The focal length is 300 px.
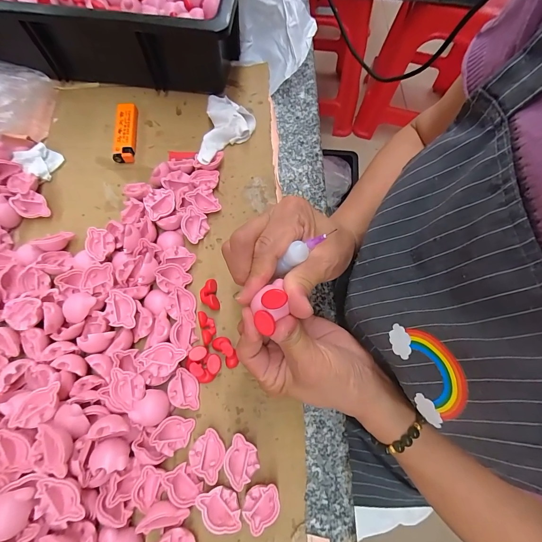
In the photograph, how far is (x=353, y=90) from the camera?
124.4cm

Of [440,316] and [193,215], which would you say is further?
[193,215]

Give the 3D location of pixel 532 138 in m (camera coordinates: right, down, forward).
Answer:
(0.143, -0.073, 0.165)

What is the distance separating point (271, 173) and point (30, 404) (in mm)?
320

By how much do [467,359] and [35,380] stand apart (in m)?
0.333

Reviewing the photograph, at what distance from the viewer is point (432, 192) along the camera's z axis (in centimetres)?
21.3

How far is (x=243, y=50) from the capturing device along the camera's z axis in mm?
439

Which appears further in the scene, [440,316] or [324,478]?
[324,478]

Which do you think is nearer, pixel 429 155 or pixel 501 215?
pixel 501 215

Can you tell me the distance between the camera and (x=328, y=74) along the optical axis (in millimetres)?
1520

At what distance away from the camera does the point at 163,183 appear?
33.0 cm

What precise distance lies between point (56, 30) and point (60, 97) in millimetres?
83

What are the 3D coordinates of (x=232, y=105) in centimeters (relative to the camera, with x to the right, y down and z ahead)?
(-4.7, -20.3, 37.0)

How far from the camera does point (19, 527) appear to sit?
206mm

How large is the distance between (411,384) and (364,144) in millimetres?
1393

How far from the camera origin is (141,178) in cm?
35.8

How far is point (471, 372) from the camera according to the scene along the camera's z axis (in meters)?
0.172

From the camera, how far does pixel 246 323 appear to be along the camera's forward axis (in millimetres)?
210

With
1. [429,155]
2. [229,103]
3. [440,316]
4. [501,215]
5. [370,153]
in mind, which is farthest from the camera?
[370,153]

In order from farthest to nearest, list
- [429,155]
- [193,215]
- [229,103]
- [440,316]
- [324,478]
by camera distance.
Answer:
1. [229,103]
2. [193,215]
3. [324,478]
4. [429,155]
5. [440,316]

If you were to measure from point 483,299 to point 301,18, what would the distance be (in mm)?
407

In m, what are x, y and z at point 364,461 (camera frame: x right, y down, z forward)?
(0.111, 0.226, 0.358)

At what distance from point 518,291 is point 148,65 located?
0.435 meters
